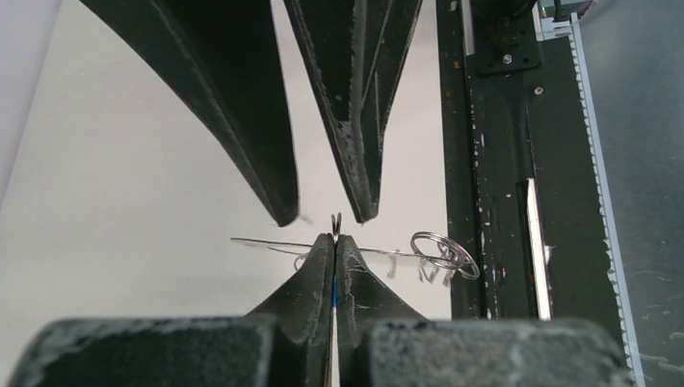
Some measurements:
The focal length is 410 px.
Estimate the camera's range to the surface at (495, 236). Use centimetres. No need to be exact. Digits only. 44
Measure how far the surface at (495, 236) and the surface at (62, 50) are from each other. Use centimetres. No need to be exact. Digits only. 80
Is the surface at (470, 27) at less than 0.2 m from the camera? no
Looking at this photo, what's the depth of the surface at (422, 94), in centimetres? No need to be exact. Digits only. 52
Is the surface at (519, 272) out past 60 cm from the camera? no
